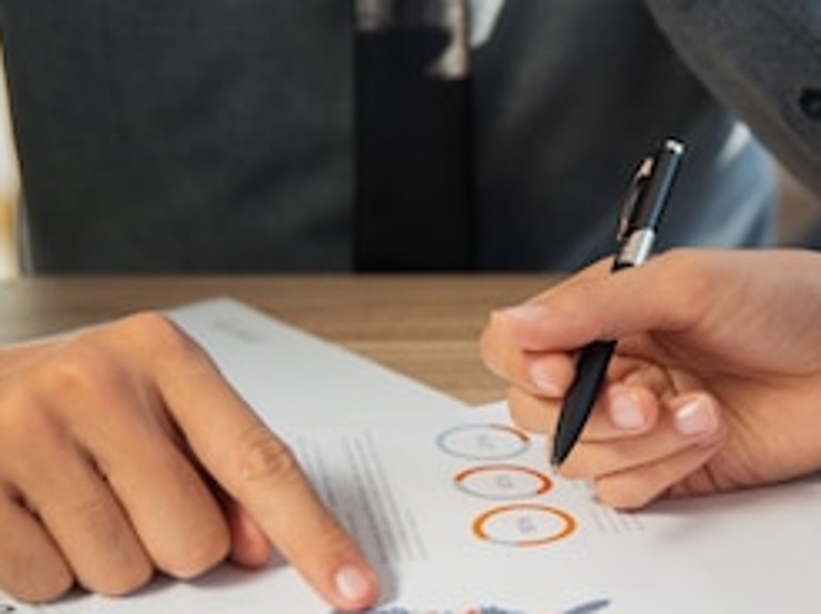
(1) What's the depth of the black ballpoint pen at (629, 255) in this frame?
Options: 114cm | 185cm
Solution: 114cm
(2) At what distance from the camera does point (205, 468) appear?
Options: 107cm | 195cm
Solution: 107cm
(3) Can you tell how far point (378, 25) is from the camera?
Options: 303cm | 69cm | 144cm
Solution: 144cm
(4) What's the 3D distance the black ballpoint pen at (629, 255) to point (298, 158)?
Options: 19cm | 39cm
Solution: 39cm
(5) Estimate the real-world distance between point (205, 468) and point (488, 231).
Options: 16cm | 10cm | 27cm | 46cm
Solution: 46cm
(6) Could you estimate how far point (488, 231) is from the camera?
Options: 92cm | 152cm
Solution: 152cm
